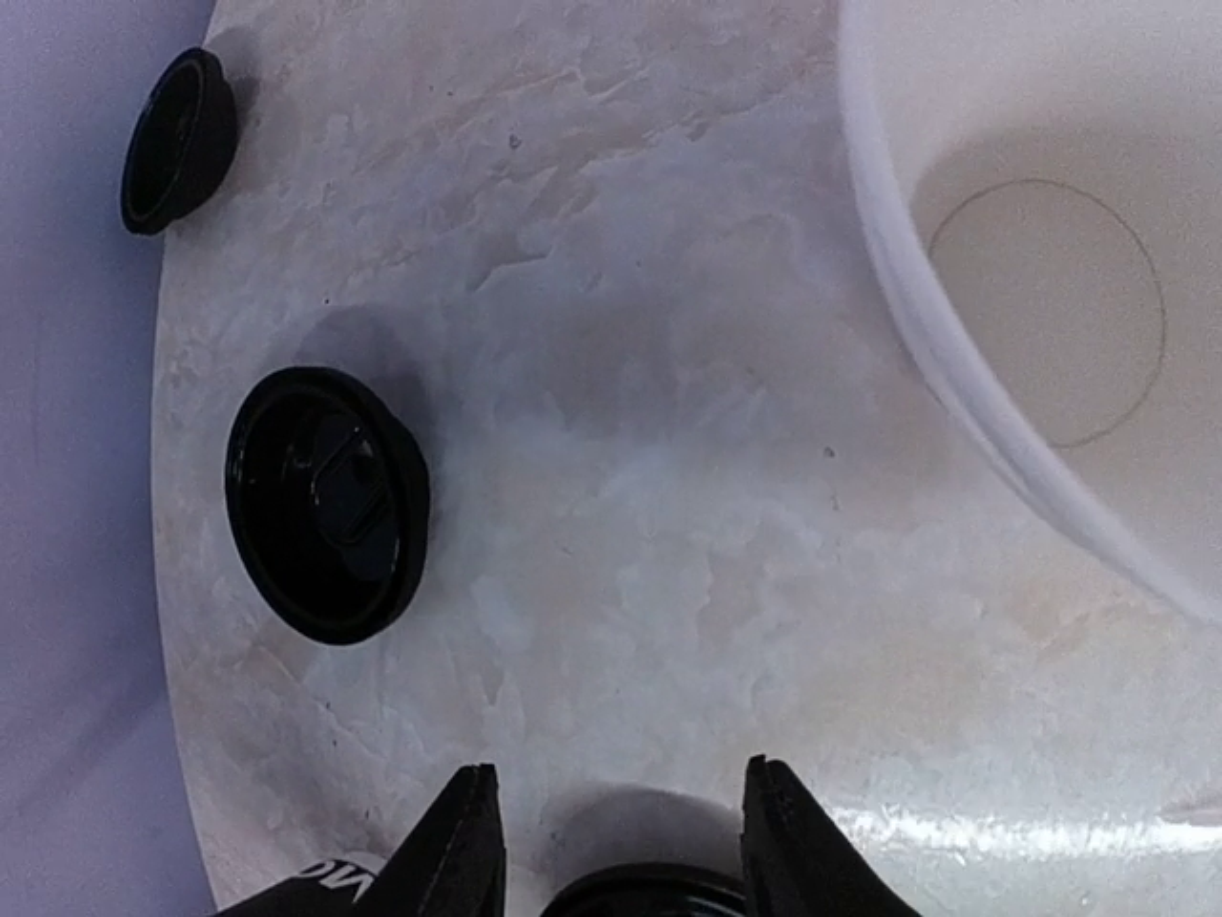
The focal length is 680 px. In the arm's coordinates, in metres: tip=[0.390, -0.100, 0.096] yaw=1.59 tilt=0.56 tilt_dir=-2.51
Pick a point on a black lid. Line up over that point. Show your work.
Black lid: at (325, 472)
Going straight down, the gripper lands at: (729, 643)
Error right in the image: about -0.138 m
Error up in the image: about 0.049 m
Image right, in the arm's axes = (cos(yaw), sin(yaw)) = (cos(1.59), sin(1.59)) = (-0.019, 1.000)
Image up, in the arm's axes = (-sin(yaw), cos(yaw)) = (-1.000, -0.019)
Move = error right * image right + error up * image up = -0.138 * (-0.019, 1.000) + 0.049 * (-1.000, -0.019) = (-0.046, -0.139) m
Target = tip + move = (0.390, -0.100) + (-0.046, -0.139) = (0.344, -0.239) m
Length of the move = sqrt((-0.046)^2 + (-0.139)^2) = 0.146 m
Already lined up (within 0.02 m)? 0.146 >= 0.02, so no
